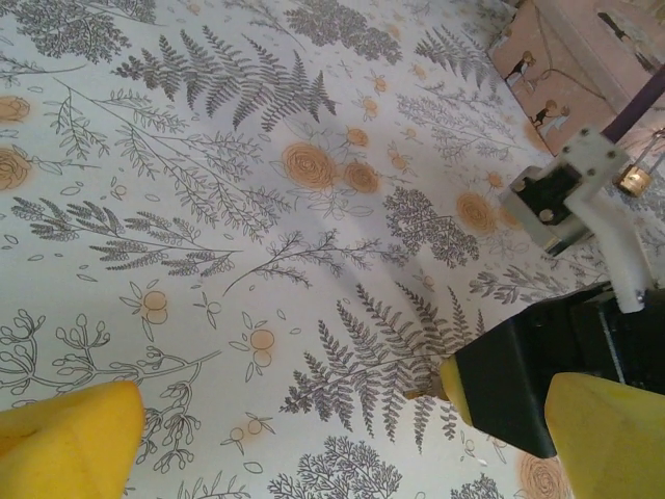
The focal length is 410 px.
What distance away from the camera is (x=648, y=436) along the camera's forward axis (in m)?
0.065

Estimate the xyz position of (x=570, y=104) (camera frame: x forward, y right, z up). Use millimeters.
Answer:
(407, 238, 148)

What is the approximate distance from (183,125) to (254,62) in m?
0.090

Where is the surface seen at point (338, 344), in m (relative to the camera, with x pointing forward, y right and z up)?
(0.233, 0.001, -0.054)

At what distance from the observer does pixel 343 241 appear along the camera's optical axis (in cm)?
26.8

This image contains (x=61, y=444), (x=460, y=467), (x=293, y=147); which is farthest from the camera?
(x=293, y=147)

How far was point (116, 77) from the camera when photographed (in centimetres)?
25.5

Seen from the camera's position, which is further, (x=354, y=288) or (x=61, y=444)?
(x=354, y=288)

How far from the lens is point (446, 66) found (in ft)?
1.402

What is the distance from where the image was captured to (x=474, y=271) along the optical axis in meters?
0.305

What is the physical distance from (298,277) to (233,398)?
3.06 inches

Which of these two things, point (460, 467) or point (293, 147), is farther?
point (293, 147)

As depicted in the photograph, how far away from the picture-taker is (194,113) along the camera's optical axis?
0.874 ft

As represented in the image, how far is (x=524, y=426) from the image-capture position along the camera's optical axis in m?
0.172

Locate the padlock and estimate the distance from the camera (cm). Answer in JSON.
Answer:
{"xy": [632, 179], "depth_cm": 44.7}

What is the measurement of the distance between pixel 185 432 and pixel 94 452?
116 mm

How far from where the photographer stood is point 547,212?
0.182 meters
